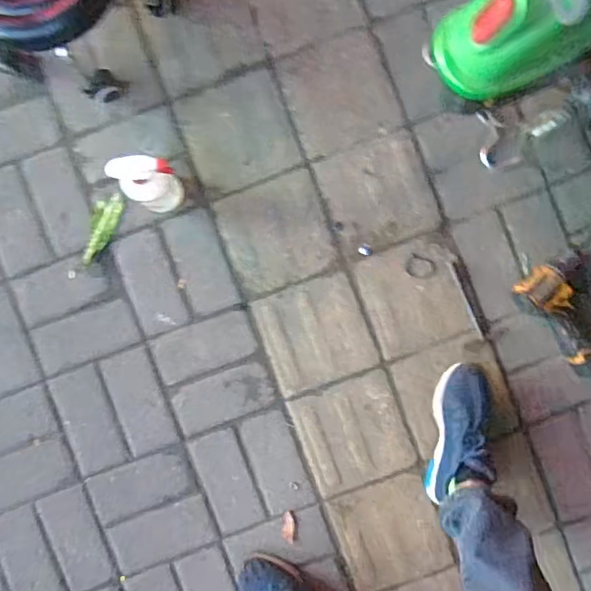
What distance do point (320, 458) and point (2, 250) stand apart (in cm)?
71.1

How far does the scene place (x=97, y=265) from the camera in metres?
0.946

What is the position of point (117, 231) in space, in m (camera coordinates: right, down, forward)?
(-0.333, -0.120, 0.944)

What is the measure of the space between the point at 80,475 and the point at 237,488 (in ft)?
0.946

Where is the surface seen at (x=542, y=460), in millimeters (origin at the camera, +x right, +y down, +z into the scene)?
(459, 306, 940)

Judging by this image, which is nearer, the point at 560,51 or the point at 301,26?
the point at 560,51

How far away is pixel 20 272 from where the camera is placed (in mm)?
948

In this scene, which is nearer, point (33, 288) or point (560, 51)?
point (560, 51)

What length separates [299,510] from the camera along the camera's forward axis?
3.077ft

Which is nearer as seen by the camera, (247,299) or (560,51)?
(560,51)

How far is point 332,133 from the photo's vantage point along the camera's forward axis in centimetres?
93.5

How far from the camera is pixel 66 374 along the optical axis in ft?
3.102

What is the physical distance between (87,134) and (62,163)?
71 mm

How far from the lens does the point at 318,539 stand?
93.6 centimetres

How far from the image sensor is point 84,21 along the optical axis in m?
0.783

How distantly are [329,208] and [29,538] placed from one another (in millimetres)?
824

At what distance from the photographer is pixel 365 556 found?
936 millimetres

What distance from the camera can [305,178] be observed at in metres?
0.937

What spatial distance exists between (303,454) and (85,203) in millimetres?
620

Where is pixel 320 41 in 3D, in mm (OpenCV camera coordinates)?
(46, -471, 937)

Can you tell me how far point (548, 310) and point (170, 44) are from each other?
2.732 ft
